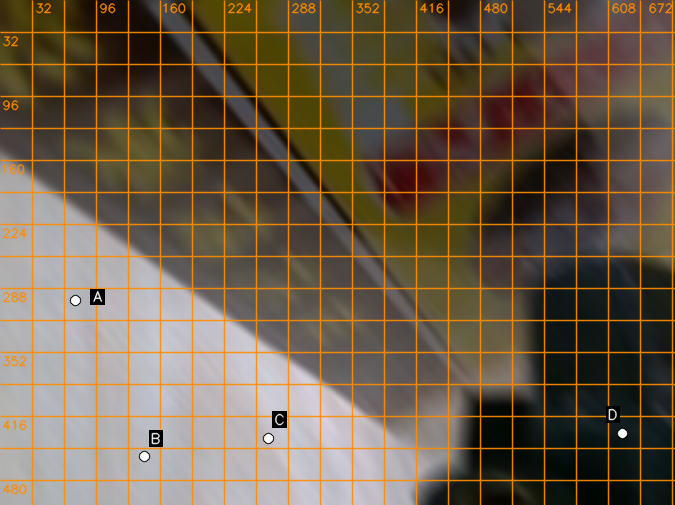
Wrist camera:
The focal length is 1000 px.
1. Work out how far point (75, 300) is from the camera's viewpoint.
13.8 cm
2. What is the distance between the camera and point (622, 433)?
7.0 cm
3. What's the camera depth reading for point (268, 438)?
12.3 cm
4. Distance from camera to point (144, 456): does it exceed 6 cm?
Yep
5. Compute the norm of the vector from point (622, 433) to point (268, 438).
6.0 cm
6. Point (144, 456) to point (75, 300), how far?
2.4 cm
